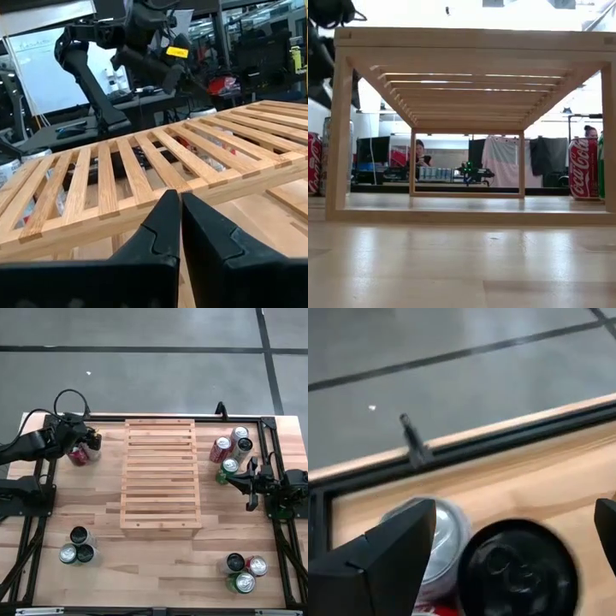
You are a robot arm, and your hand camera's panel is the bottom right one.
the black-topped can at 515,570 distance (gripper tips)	0.041 m
